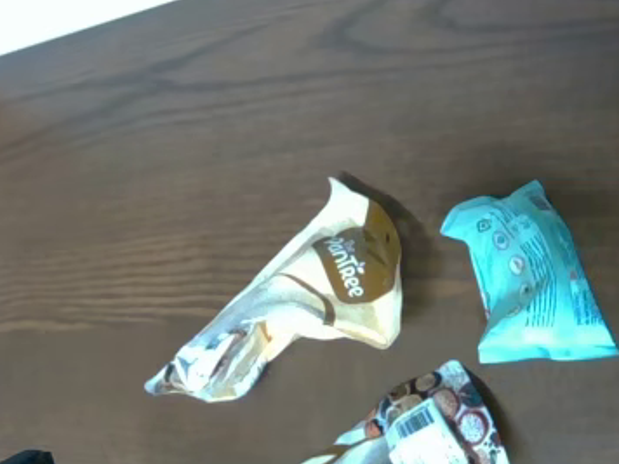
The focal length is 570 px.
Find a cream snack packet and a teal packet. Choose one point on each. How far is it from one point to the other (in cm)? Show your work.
Cream snack packet: at (320, 294), depth ~ 37.3 cm
Teal packet: at (545, 325), depth ~ 32.8 cm
Difference in the image plane ~ 13.2 cm
Depth difference = 37.3 - 32.8 = 4.5 cm
Straight-line distance = sqrt(difference in the image plane**2 + depth difference**2) = sqrt(13.2**2 + 4.5**2) = 13.9 cm
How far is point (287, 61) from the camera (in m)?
0.509
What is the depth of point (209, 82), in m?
0.538
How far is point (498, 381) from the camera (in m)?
0.364
